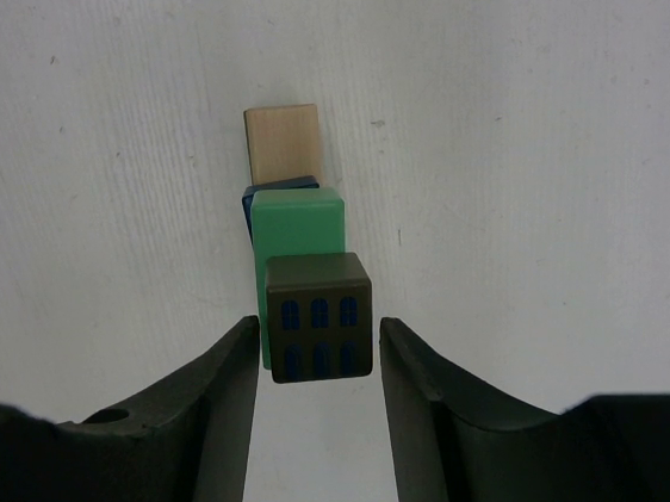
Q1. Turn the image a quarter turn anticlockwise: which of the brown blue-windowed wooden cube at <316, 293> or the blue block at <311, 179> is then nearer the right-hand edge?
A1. the brown blue-windowed wooden cube

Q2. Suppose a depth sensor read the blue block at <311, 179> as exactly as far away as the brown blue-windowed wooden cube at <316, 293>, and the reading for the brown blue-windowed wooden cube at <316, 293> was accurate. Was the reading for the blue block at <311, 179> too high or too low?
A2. too low

